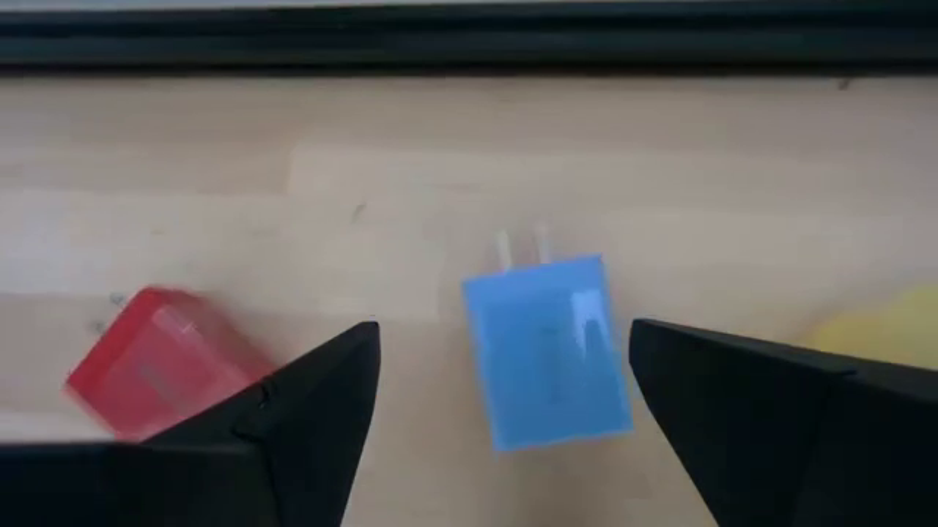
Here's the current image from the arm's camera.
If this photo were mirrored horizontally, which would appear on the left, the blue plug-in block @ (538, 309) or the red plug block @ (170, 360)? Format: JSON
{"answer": "the blue plug-in block"}
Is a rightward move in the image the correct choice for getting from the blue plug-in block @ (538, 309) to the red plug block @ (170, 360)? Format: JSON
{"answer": "no"}
